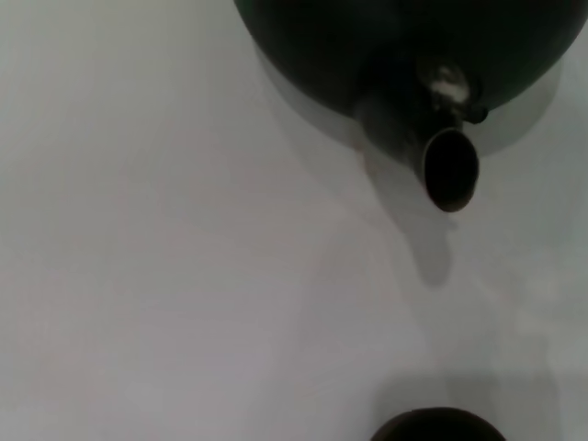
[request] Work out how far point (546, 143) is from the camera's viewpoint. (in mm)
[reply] 225
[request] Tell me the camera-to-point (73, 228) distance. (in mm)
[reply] 186
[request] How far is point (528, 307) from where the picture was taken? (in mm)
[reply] 205
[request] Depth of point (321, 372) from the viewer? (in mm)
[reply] 188
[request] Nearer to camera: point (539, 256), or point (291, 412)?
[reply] point (291, 412)
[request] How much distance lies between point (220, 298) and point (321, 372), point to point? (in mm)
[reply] 42
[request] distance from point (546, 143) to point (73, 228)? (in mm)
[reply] 181
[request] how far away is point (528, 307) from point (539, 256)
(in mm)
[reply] 20
